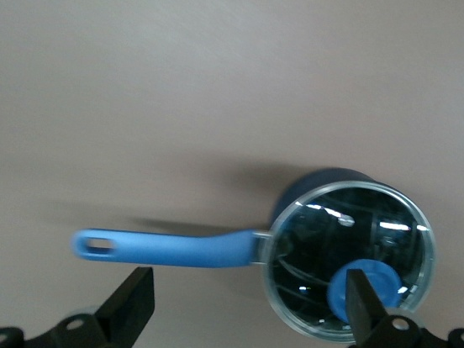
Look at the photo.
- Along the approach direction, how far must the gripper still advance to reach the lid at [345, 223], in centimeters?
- Close to 13.9 cm.
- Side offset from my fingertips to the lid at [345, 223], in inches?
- I'd say 3.1 in to the right.
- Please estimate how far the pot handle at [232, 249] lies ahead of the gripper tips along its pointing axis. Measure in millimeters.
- About 132 mm along the axis.
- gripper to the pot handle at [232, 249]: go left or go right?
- Left!
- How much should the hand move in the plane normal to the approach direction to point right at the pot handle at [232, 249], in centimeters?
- You'd move 2.6 cm to the left and 3.9 cm down.
